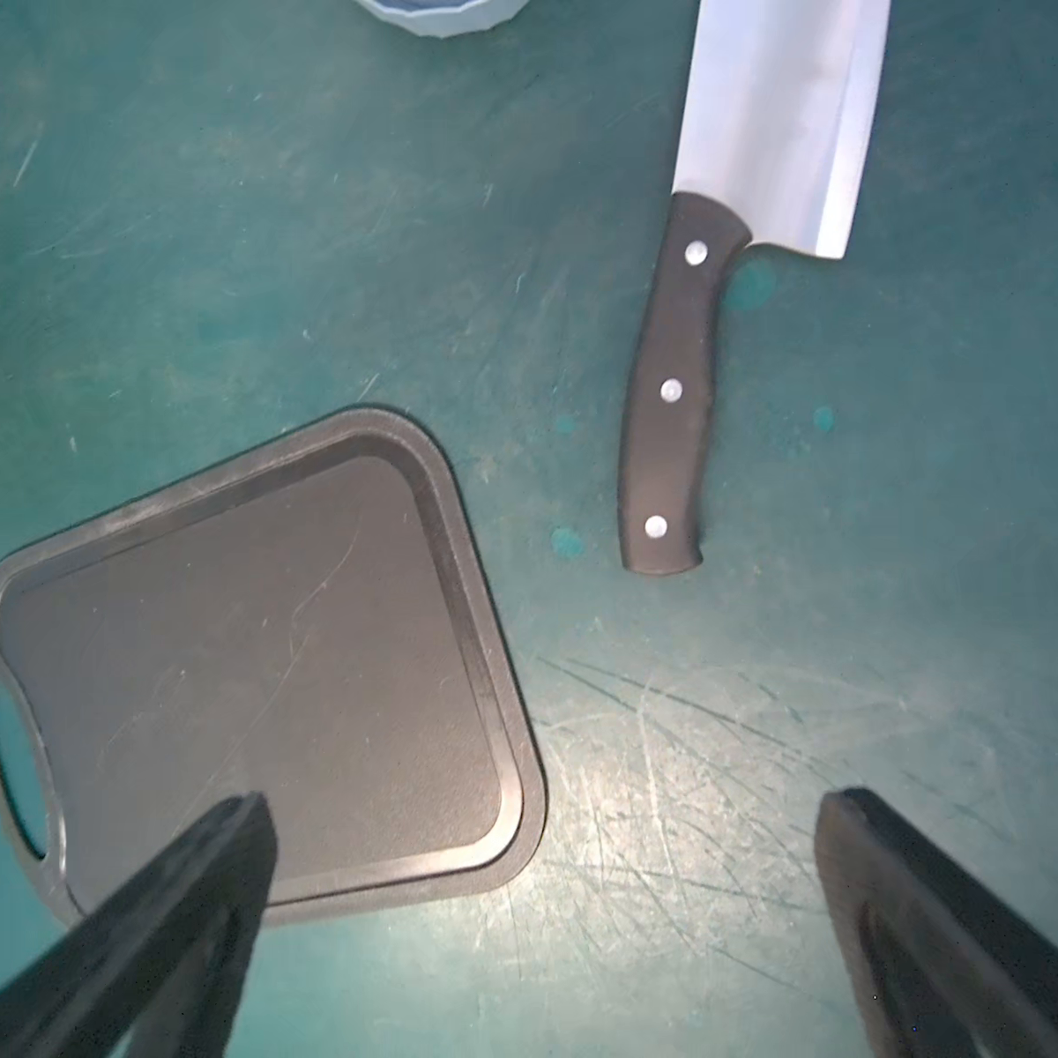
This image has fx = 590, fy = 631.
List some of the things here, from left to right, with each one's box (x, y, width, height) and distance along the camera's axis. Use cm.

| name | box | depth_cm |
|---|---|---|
| cleaver knife | [618, 0, 271, 575] | 21.5 |
| white object | [674, 0, 216, 259] | 21.5 |

